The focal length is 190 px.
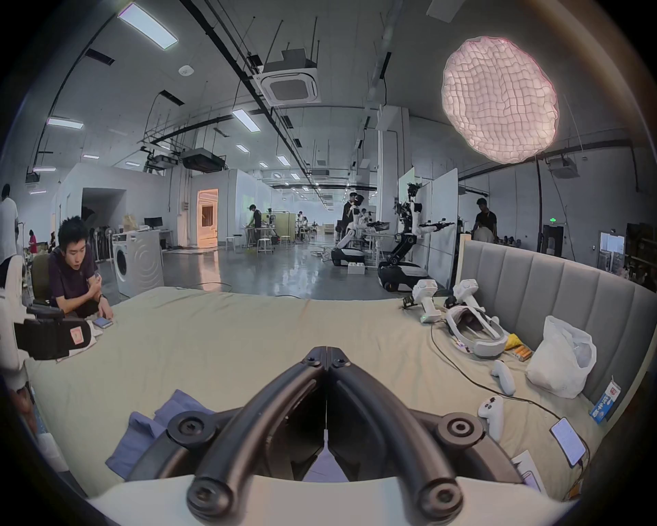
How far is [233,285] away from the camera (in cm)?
276.6

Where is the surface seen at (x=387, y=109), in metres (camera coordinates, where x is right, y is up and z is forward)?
(1.250, 3.261, 3.160)

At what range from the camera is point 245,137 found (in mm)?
5577

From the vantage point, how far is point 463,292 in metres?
0.778

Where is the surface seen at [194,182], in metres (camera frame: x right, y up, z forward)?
(-5.245, 3.175, 6.004)

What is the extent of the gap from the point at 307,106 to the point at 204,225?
5753mm

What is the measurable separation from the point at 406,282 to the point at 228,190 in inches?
262.92

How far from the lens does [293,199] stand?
700.1 centimetres

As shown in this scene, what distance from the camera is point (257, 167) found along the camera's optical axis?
6929 millimetres

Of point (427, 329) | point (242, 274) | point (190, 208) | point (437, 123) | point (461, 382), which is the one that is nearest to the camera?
point (461, 382)

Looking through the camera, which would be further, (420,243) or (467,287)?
(420,243)

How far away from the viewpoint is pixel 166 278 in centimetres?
281.9

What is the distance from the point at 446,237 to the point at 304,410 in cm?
308.6

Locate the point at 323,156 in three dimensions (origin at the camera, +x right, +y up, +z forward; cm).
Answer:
(-20.6, 435.5, 716.8)

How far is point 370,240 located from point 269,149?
5.257 metres

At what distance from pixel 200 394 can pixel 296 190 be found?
289.00 inches

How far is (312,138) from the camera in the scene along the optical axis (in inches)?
258.68

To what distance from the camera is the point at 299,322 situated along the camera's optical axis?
0.761 meters

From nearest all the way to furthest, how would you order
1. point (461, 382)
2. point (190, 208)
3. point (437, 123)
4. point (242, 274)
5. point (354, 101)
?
point (461, 382)
point (242, 274)
point (354, 101)
point (437, 123)
point (190, 208)

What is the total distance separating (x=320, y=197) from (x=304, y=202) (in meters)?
0.651

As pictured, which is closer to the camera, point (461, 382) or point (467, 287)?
point (461, 382)

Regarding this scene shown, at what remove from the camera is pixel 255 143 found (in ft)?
19.385

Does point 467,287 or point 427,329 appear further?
point 467,287
